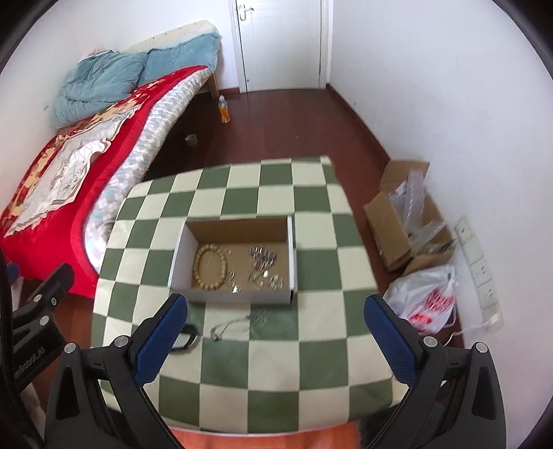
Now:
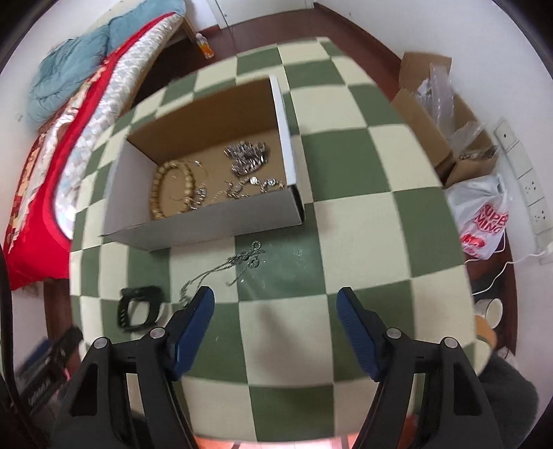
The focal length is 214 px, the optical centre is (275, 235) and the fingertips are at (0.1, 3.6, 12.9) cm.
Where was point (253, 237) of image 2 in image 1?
[261, 306]
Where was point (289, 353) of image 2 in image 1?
[275, 372]
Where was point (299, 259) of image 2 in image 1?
[285, 322]
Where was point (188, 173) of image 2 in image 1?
[224, 258]
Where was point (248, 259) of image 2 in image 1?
[257, 318]
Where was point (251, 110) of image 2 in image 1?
[270, 231]
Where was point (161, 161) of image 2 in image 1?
[203, 242]
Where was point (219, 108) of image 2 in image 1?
[253, 226]
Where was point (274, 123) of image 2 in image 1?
[282, 239]
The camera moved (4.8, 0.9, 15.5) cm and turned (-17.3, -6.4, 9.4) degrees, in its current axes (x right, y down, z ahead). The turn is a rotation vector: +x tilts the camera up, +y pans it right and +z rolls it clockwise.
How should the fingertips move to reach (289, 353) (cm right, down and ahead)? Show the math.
Match in image 1: (275, 372)
Lens distortion: too large to triangulate
Estimated depth: about 16.0 cm
Right of the camera: about 1.2 cm
Down from the camera: about 10.0 cm
Offset = (right, down, depth) - fingertips = (1.2, 10.0, 16.0) - (0.1, 3.6, 12.9) = (1.1, 6.4, 3.1) cm
Between the fingers? no
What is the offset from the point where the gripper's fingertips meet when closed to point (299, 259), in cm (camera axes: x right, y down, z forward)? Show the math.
Match in image 1: (285, 322)
Lens distortion: too large to triangulate
Estimated depth: about 17.9 cm
Right of the camera = (x - centre x) * depth / focal length = (299 - 275) * 17.9 / 214 = 2.0 cm
Down from the camera = (y - centre y) * depth / focal length = (259 - 235) * 17.9 / 214 = 2.0 cm
Offset = (right, down, depth) - fingertips = (2.0, 2.0, 17.9) - (0.1, 3.6, 12.9) = (1.9, -1.6, 5.0) cm
Between the fingers? no
